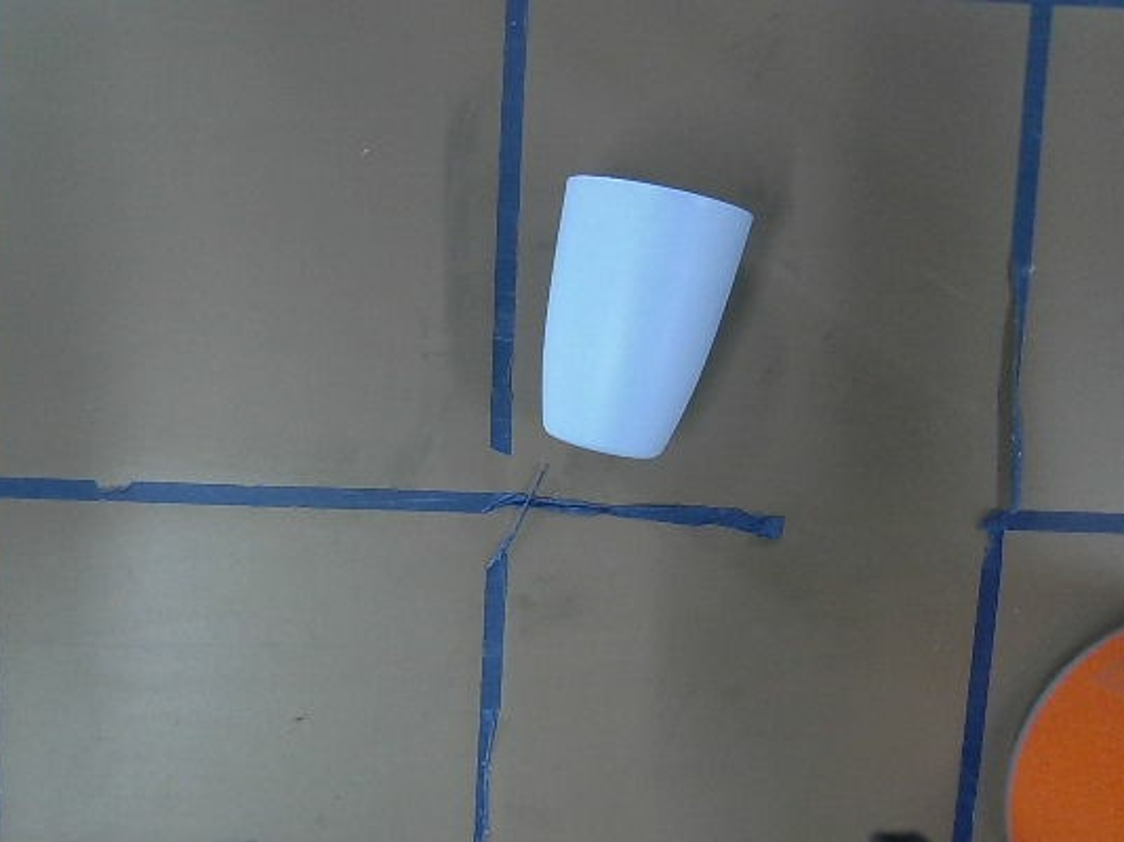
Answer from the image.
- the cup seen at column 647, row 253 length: 4.2 in
